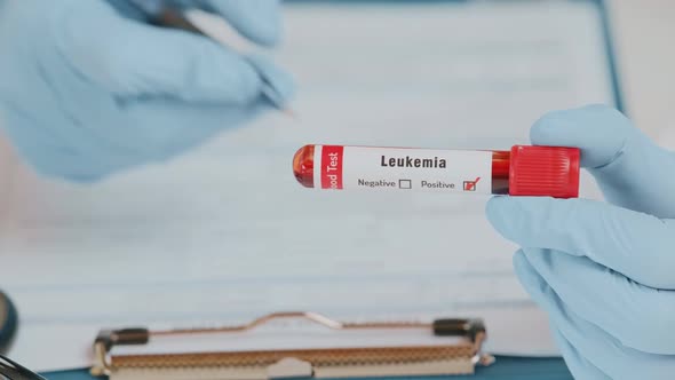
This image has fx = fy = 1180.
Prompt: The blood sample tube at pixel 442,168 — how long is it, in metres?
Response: 0.082

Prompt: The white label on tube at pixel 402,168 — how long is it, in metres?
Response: 0.051

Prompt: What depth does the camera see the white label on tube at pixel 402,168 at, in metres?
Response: 0.343

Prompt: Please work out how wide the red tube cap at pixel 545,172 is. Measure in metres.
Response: 0.014

